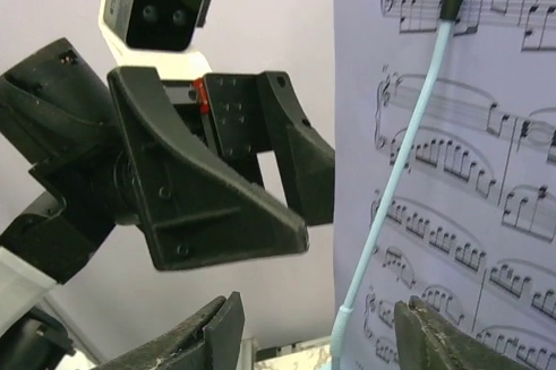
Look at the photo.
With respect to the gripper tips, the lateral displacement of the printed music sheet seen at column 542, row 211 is 5.8 centimeters right.
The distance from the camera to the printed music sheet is 11.4 centimeters.
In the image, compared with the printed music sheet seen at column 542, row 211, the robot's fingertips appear lower.
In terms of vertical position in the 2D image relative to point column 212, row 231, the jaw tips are further down.
